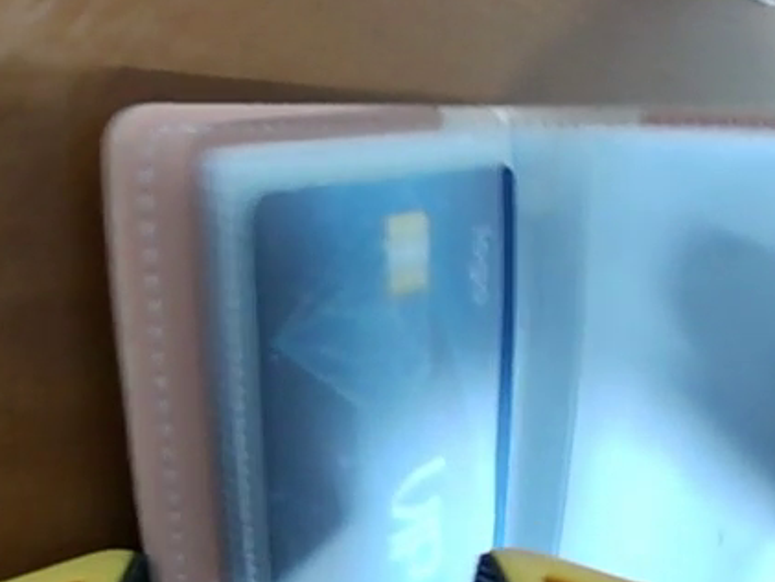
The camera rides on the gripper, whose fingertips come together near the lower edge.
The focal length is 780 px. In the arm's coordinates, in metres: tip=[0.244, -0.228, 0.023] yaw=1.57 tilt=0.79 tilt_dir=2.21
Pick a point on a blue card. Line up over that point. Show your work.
Blue card: pixel (374, 349)
Spot straight below the gripper: (316, 555)
Error right in the image: about 0.011 m
Error up in the image: about 0.028 m
Image right, in the arm's axes = (cos(yaw), sin(yaw)) = (cos(1.57), sin(1.57)) = (0.001, 1.000)
Image up, in the arm's axes = (-sin(yaw), cos(yaw)) = (-1.000, 0.001)
Move = error right * image right + error up * image up = 0.011 * (0.001, 1.000) + 0.028 * (-1.000, 0.001) = (-0.028, 0.011) m
Target = tip + move = (0.244, -0.228) + (-0.028, 0.011) = (0.216, -0.217) m
Length of the move = sqrt((-0.028)^2 + 0.011^2) = 0.030 m
Lined up before moving (within 0.02 m)? 0.030 >= 0.02, so no
